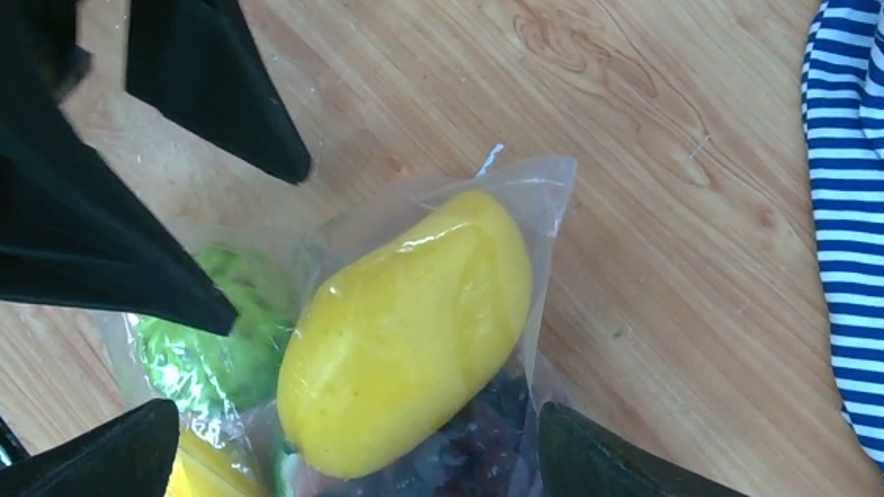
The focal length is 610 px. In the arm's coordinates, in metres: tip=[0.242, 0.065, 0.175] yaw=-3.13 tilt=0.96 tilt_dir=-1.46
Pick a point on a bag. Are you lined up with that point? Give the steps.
Bag: pixel (511, 483)
Going straight down, the gripper lands at: (384, 410)
Offset right in the picture ≈ 0.043 m
Offset up in the picture ≈ -0.025 m
Picture right, in the arm's axes = (cos(yaw), sin(yaw)) = (cos(-3.13), sin(-3.13)) = (-1.000, -0.012)
Picture up, in the arm's axes = (-sin(yaw), cos(yaw)) = (0.012, -1.000)
Move = offset right × picture right + offset up × picture up = 0.043 × (-1.000, -0.012) + (-0.025) × (0.012, -1.000) = (-0.043, 0.024) m
Goal = tip + move = (0.242, 0.065) + (-0.043, 0.024) = (0.199, 0.089) m
Distance to move = √((-0.043)² + 0.024²) = 0.049 m
Lined up (within 0.02 m)? 0.049 ≥ 0.02, so no
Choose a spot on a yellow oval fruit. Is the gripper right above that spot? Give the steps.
Yellow oval fruit: pixel (409, 330)
Going straight down, the gripper lands at: (384, 410)
Offset right in the picture ≈ 0.008 m
Offset up in the picture ≈ 0.027 m
Picture right, in the arm's axes = (cos(yaw), sin(yaw)) = (cos(-3.13), sin(-3.13)) = (-1.000, -0.012)
Picture up, in the arm's axes = (-sin(yaw), cos(yaw)) = (0.012, -1.000)
Move = offset right × picture right + offset up × picture up = 0.008 × (-1.000, -0.012) + 0.027 × (0.012, -1.000) = (-0.008, -0.027) m
Goal = tip + move = (0.242, 0.065) + (-0.008, -0.027) = (0.234, 0.038) m
Distance to move = √((-0.008)² + (-0.027)²) = 0.028 m
Lined up (within 0.02 m)? 0.028 ≥ 0.02, so no
